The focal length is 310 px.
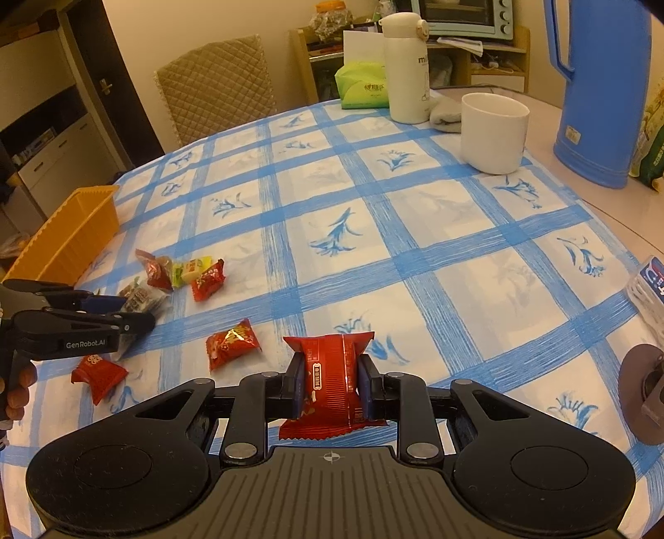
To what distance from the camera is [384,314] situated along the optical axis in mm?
232

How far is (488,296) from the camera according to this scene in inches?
8.82

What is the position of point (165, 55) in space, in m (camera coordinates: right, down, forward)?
(-0.716, -1.000, 0.916)

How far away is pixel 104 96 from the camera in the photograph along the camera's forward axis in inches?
78.90

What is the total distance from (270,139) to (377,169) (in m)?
0.235

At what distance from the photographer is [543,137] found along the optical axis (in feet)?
1.231

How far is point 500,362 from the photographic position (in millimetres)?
189

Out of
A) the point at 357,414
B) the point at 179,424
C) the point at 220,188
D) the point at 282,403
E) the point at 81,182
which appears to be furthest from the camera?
the point at 81,182

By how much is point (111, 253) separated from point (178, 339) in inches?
9.47

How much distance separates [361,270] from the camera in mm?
264

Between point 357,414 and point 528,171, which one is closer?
point 357,414

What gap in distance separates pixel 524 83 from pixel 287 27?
101.4 cm

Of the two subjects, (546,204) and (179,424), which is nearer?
(179,424)

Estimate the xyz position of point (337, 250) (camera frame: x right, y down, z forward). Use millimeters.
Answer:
(6, -33, 284)

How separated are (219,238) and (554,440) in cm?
34.3

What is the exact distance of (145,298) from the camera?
265 millimetres

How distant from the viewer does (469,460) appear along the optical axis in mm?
51
